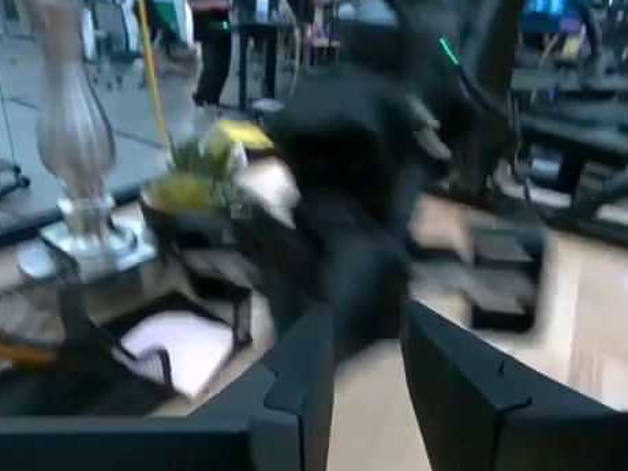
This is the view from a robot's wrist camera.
Between point (598, 277) and point (284, 243), the more distant from the lens is point (598, 277).
The camera sees point (109, 347) at a depth of 29 centimetres.
The distance from the camera to point (477, 434) is 6 centimetres.
As the crow flies, point (284, 243) to point (598, 277) is 49 centimetres.
Along the camera's viewing axis, point (258, 347) is 37 centimetres out.
Point (332, 243) lies at roughly 20 centimetres from the camera.
